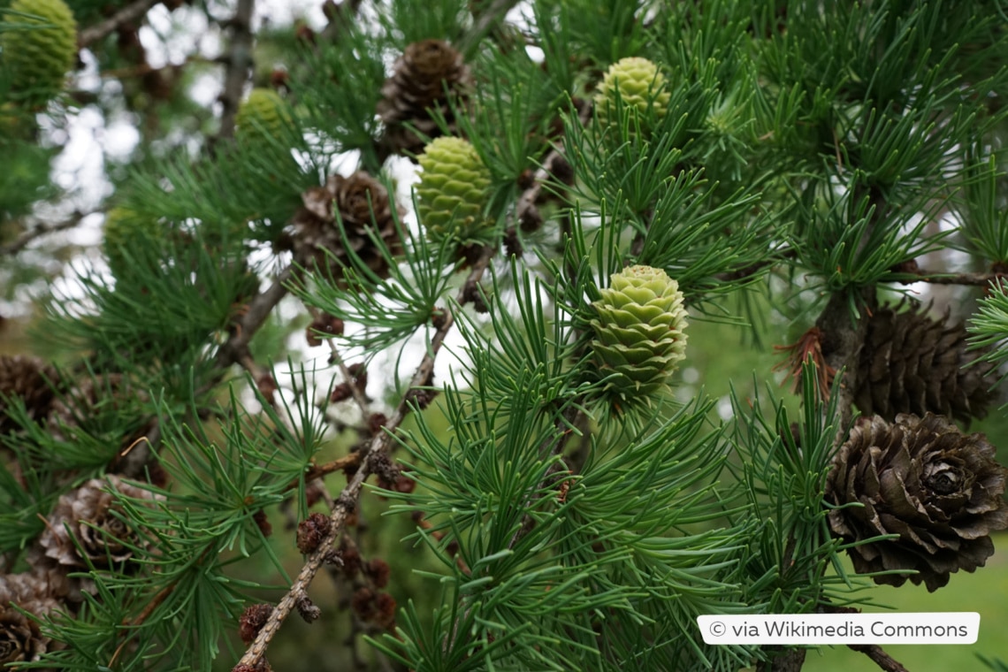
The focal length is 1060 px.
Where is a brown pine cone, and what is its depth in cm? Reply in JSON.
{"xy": [920, 368], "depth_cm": 23.9}
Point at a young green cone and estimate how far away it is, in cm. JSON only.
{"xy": [639, 331], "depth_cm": 20.1}
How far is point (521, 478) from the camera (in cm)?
19.1
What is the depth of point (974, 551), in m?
0.20
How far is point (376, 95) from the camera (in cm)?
30.8
